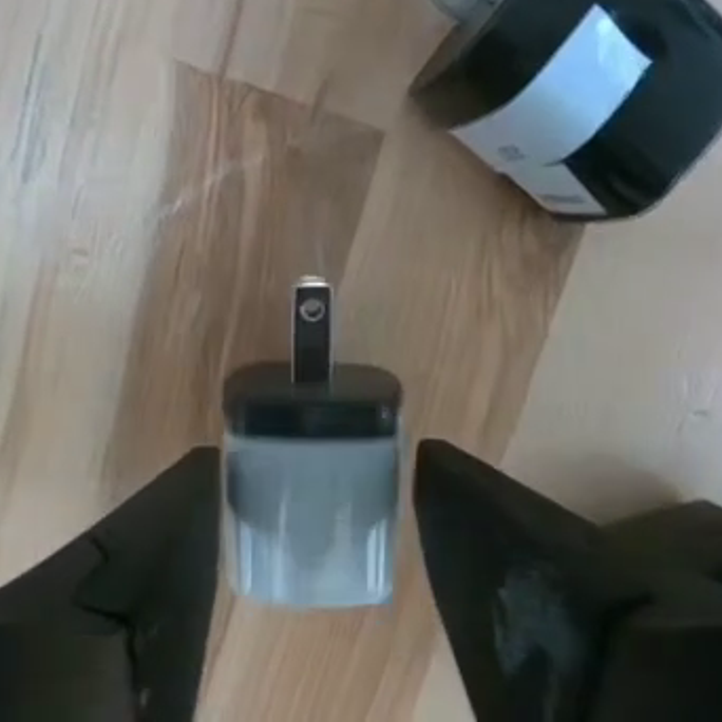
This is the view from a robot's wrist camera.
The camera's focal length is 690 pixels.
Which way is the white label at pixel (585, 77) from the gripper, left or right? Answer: right
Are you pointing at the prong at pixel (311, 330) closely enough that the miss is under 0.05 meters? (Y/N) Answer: Y
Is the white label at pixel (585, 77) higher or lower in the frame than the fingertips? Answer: higher
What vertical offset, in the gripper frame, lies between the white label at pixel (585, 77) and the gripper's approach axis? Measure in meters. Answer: 0.059 meters up
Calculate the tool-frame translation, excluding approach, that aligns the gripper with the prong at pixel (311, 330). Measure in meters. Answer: 0.002 meters left and 0.021 meters up
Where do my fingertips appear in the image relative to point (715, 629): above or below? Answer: above
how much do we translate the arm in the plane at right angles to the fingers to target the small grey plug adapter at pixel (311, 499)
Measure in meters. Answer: 0.003 meters left and 0.001 meters down
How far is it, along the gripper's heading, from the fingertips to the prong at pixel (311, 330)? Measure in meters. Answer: around 0.008 meters
